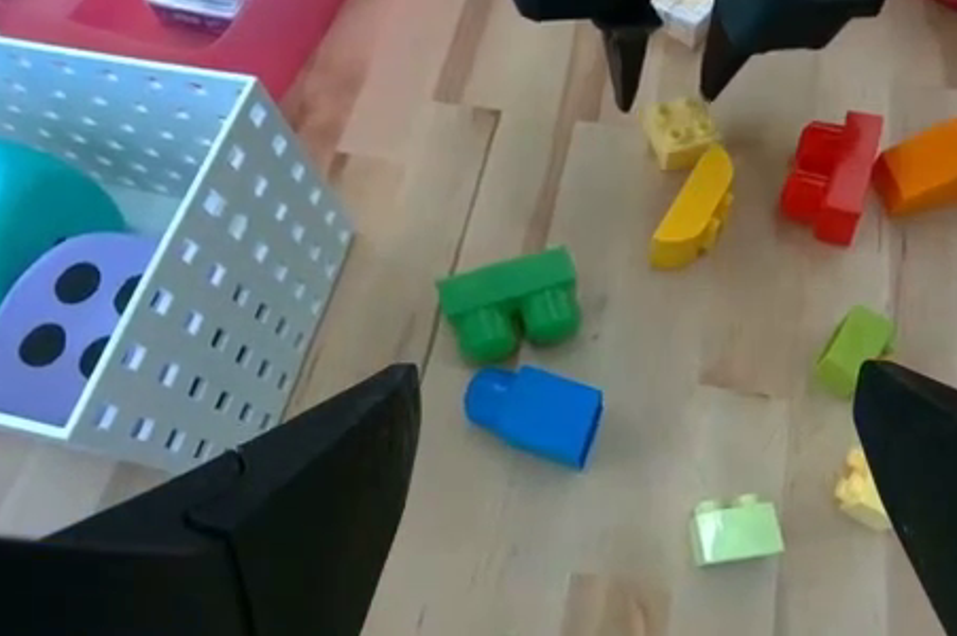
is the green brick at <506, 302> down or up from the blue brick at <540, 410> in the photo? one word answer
up
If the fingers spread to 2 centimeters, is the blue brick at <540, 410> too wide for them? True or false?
true
